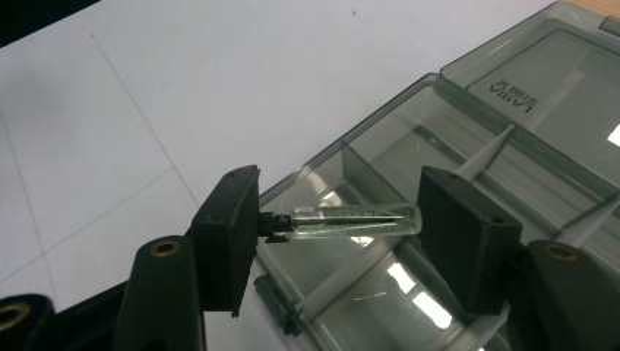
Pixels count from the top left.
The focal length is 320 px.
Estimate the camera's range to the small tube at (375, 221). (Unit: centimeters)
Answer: 8.4
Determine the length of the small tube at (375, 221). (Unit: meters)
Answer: 0.039
